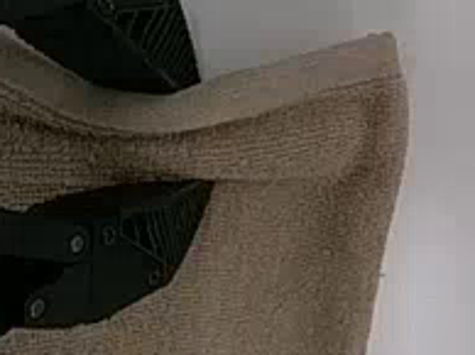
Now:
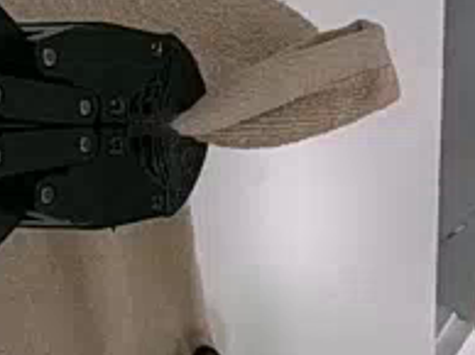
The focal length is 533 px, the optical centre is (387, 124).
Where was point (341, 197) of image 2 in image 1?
out of view
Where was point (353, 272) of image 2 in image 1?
out of view
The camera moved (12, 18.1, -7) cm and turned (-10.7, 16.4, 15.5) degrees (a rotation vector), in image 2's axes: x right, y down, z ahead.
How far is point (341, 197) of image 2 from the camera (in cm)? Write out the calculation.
In image 1: out of view, so can't triangulate
Estimated depth ≈ 56.3 cm
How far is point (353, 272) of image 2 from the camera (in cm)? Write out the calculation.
In image 1: out of view, so can't triangulate
Estimated depth ≈ 61.2 cm
